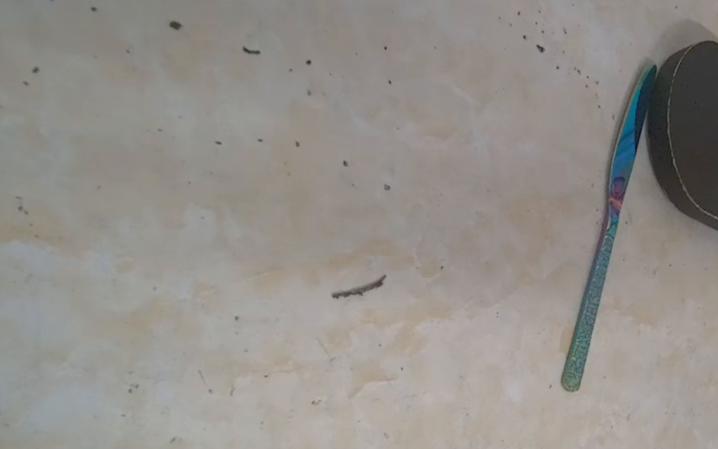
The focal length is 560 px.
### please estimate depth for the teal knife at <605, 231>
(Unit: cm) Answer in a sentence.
The teal knife at <605, 231> has a depth from the camera of 35.9 cm.

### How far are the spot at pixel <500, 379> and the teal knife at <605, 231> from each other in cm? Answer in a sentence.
Taking depth into account, the spot at pixel <500, 379> and the teal knife at <605, 231> are 12.4 cm apart.

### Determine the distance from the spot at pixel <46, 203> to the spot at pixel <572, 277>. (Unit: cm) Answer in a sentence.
The Euclidean distance from the spot at pixel <46, 203> to the spot at pixel <572, 277> measures 26.8 cm.

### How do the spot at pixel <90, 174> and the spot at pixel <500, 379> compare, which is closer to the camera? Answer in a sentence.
Of the spot at pixel <90, 174> and the spot at pixel <500, 379>, the lower depth value goes to the spot at pixel <90, 174>.

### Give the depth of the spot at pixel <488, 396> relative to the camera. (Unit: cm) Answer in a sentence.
In this image, the depth of the spot at pixel <488, 396> is roughly 31.2 cm.

